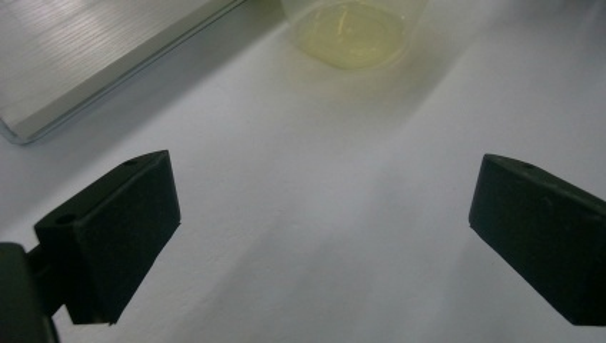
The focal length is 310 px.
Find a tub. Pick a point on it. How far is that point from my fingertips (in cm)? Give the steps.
Where the fingertips would meet: at (330, 177), depth ≈ 11.2 cm
Tub: at (349, 33), depth ≈ 20.6 cm
Ahead = object depth - fingertip depth = 20.6 - 11.2 = 9.4 cm
Right of the fingertips ≈ 2.1 cm
Down from the fingertips ≈ -9.4 cm
Total distance = √(ahead² + right² + down²) = √(9.4² + 2.1² + (-9.4)²) = 13.5 cm
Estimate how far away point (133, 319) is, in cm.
12.4
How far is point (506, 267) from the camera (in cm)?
12.7
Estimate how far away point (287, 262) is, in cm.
13.2
